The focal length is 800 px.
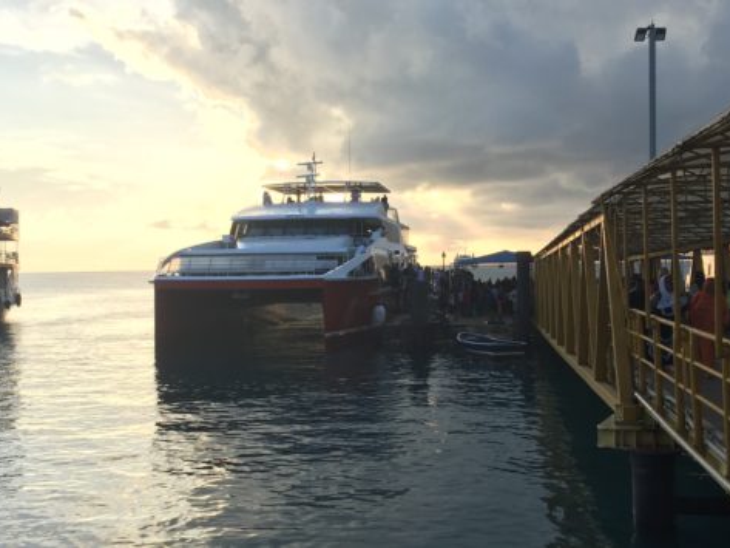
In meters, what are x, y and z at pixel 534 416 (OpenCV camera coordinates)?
(3.95, 3.32, 19.00)

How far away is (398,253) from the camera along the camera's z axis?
43.6 metres

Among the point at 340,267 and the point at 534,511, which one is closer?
the point at 534,511

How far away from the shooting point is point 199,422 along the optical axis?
722 inches

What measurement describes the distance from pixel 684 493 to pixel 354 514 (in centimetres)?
508

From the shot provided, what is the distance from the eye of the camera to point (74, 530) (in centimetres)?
1091

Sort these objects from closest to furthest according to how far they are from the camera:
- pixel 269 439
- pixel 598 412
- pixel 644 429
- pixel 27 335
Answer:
pixel 644 429 < pixel 269 439 < pixel 598 412 < pixel 27 335

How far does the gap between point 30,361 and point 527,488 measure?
981 inches

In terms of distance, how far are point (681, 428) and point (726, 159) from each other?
3.14 metres

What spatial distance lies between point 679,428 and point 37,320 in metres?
62.7

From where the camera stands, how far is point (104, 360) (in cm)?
3268

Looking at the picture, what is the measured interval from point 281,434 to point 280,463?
2.56 meters

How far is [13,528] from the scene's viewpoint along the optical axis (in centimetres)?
1098

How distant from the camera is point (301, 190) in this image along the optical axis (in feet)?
154

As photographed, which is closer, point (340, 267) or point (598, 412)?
point (598, 412)

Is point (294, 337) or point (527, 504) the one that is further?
point (294, 337)

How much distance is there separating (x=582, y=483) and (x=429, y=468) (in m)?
2.53

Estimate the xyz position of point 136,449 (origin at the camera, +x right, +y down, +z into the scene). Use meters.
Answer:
(-4.53, 3.49, 15.67)

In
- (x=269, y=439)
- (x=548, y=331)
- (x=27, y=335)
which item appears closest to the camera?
(x=269, y=439)

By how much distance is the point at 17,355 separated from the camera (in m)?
34.3

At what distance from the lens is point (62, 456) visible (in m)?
15.2

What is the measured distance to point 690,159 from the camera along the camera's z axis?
834 cm

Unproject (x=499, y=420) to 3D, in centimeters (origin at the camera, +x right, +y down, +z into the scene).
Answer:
(303, 333, 1841)
